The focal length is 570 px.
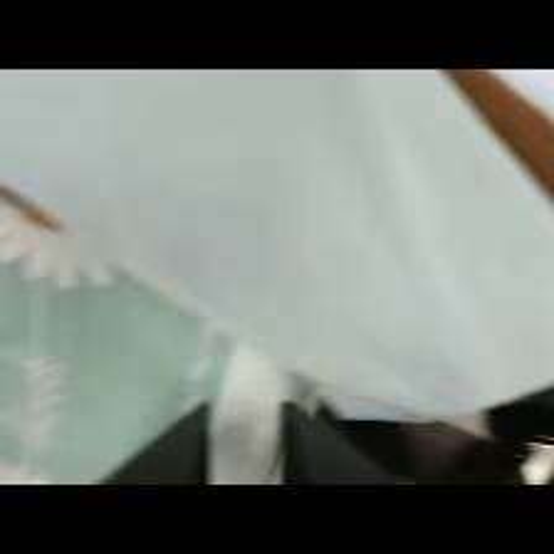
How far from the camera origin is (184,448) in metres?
0.15

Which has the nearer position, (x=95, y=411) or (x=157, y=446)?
(x=157, y=446)

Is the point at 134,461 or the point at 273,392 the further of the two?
the point at 273,392

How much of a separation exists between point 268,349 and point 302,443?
0.24 meters

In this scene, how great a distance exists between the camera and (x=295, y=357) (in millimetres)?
394

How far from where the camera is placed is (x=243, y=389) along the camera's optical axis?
41.9 centimetres

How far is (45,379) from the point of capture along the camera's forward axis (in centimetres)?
43.9

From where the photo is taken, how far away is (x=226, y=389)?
0.42 m

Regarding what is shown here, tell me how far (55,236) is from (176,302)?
0.307 feet

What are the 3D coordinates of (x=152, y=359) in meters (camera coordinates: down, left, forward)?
(0.039, 0.065, 0.419)

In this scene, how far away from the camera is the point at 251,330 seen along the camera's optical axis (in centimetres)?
39.1

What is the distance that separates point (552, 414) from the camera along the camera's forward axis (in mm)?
390

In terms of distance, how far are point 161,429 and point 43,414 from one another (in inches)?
3.83

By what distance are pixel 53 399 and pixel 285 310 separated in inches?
8.12

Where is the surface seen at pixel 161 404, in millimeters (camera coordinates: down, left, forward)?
(75, 61, 437)

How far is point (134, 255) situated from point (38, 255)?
2.79 inches

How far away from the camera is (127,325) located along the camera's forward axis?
0.41 meters

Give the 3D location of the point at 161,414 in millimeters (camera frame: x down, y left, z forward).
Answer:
(83, 61, 441)

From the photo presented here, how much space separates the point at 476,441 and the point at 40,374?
0.33 metres

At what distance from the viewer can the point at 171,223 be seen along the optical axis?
348mm

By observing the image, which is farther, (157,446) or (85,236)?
(85,236)
